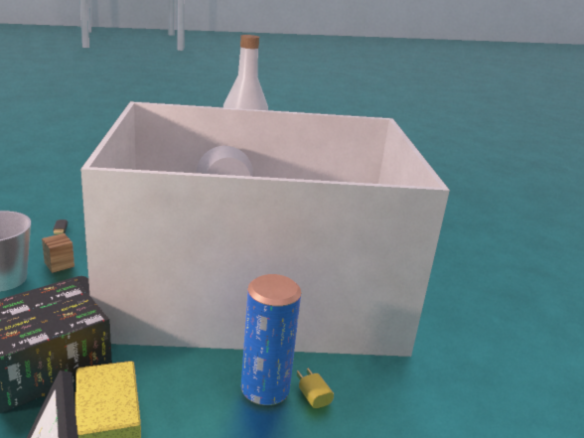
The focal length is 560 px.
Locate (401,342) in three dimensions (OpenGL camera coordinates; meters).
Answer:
(0.130, -0.147, -0.685)

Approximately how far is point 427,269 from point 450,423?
6.37 inches

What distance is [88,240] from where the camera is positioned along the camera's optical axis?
1.956 ft

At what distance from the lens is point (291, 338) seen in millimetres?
567

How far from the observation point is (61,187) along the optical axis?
3.373 feet

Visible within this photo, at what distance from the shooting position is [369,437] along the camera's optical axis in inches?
22.65

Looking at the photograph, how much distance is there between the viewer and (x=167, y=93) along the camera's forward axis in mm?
1684

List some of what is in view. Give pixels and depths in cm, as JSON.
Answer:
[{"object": "box", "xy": [37, 340], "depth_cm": 55.1}, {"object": "plug", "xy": [315, 389], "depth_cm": 60.1}, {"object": "block", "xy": [58, 252], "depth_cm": 76.9}, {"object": "can", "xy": [269, 338], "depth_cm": 55.4}]

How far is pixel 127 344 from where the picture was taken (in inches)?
26.01

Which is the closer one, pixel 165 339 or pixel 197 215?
pixel 197 215

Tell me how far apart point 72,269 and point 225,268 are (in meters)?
0.292

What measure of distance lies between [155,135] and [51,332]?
34.4 centimetres

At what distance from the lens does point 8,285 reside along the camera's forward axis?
2.387ft

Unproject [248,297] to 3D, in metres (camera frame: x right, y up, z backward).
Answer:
(-0.043, -0.077, -0.554)

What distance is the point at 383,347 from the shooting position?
68.6cm

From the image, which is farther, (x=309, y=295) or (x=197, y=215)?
(x=309, y=295)

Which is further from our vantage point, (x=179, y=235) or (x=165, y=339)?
(x=165, y=339)

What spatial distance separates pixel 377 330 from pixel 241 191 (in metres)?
0.240
